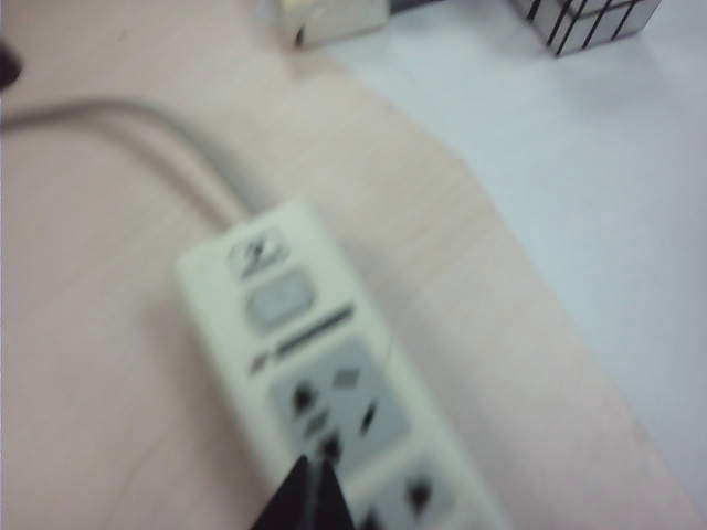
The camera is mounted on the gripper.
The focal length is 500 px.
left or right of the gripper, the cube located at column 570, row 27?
Right for the cube located at column 570, row 27.
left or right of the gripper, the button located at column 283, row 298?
Left for the button located at column 283, row 298.
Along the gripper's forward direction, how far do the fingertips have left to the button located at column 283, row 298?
About 7.9 centimeters along the axis.
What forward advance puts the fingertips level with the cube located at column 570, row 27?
22.1 centimeters or so.
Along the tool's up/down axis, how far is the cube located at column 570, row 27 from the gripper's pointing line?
Just 6.1 centimeters up.
